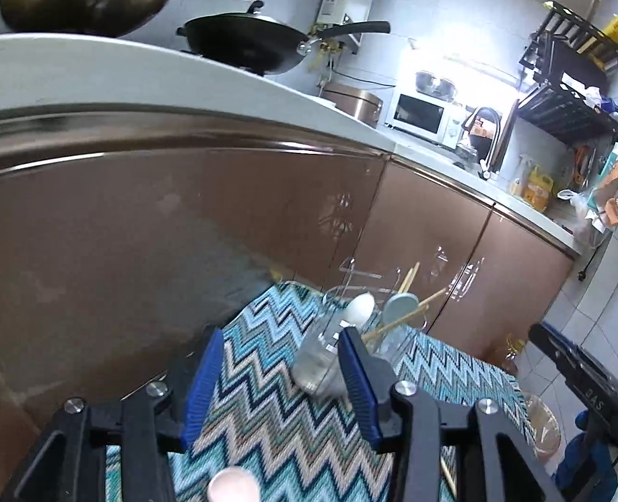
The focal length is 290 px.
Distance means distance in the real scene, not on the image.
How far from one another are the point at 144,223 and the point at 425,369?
48.8cm

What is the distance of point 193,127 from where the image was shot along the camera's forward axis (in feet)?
0.73

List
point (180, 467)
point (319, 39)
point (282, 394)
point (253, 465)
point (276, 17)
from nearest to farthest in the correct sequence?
point (180, 467), point (253, 465), point (282, 394), point (319, 39), point (276, 17)

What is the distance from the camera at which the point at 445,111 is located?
131.3cm

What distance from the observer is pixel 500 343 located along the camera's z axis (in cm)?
98.1

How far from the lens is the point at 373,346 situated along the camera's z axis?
1.044 feet

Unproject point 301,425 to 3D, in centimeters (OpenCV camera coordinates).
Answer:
(-0.5, 20.8, 30.4)

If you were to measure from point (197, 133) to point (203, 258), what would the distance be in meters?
0.15

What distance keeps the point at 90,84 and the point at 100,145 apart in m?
0.05

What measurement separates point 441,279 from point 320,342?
0.93m

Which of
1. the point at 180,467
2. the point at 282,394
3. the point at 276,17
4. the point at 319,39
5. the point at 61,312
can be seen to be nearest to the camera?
the point at 61,312

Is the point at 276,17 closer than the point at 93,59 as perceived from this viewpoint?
No

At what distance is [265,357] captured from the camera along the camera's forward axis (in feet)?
1.27

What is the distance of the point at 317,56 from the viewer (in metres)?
1.28

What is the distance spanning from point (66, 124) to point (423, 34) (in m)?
1.86

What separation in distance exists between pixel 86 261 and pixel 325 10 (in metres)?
1.50

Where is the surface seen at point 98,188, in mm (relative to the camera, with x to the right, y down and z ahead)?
(-148, -46, 164)

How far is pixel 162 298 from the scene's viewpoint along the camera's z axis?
0.924ft

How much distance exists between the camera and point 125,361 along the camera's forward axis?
0.26 metres

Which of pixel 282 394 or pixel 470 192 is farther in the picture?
pixel 470 192

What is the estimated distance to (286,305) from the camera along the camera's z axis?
1.679 ft

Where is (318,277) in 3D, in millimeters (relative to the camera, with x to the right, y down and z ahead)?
(29, 78, 859)
